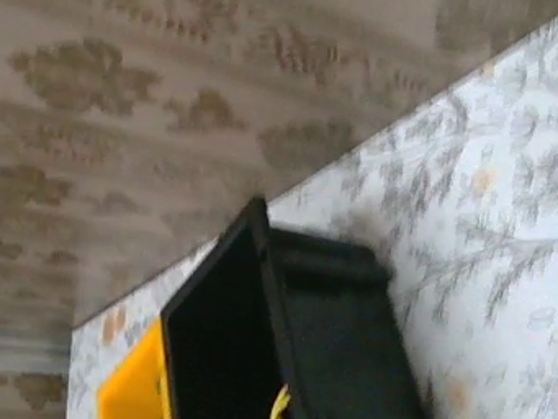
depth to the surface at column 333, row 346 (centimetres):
28.1
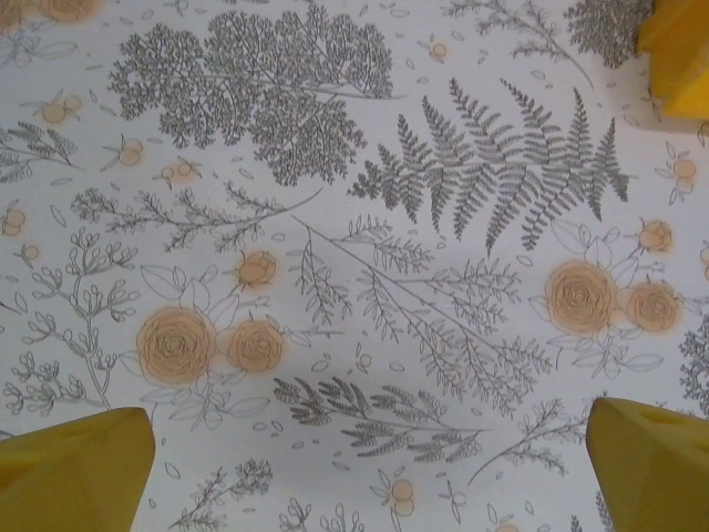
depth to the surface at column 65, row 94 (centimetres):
23.4
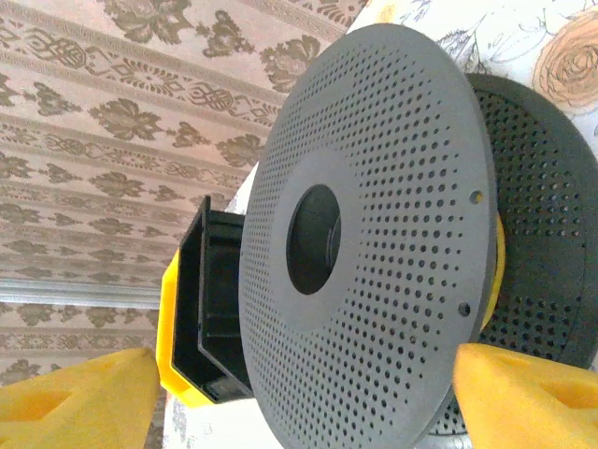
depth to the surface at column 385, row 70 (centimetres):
14.2
